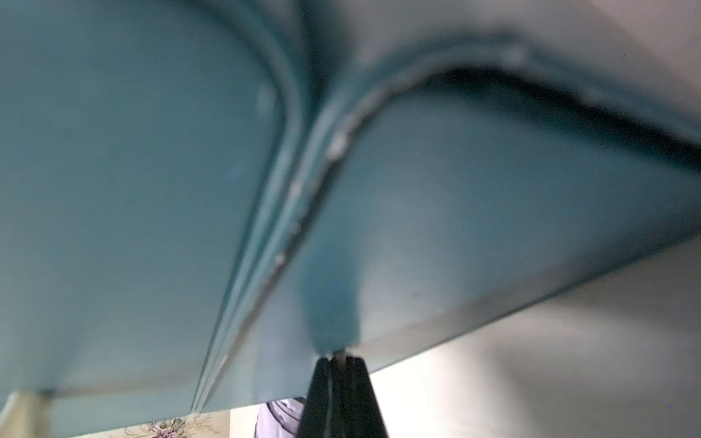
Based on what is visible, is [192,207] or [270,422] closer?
[192,207]

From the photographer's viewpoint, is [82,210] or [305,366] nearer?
[82,210]

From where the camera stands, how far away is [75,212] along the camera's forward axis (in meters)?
0.040

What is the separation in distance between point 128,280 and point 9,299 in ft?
0.060

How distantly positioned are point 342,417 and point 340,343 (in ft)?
0.074

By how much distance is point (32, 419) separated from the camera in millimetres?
83

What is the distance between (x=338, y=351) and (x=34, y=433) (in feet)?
0.275

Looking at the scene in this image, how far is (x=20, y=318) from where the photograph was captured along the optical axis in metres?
0.053

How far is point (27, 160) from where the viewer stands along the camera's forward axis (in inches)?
1.38

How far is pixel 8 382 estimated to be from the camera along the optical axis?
0.258 feet

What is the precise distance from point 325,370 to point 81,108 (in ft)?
0.251

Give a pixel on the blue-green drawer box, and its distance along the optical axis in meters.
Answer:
[126,159], 0.037 meters

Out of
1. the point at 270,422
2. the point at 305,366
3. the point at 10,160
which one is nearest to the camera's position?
the point at 10,160

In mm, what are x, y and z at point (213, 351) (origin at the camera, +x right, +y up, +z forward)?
(-39, -34, 88)

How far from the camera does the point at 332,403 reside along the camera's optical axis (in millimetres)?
77

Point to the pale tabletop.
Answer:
(584, 376)

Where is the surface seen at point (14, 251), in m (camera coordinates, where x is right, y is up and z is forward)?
(-0.048, -0.004, 0.042)

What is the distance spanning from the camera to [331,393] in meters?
0.079

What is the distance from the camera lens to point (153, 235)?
0.148 ft
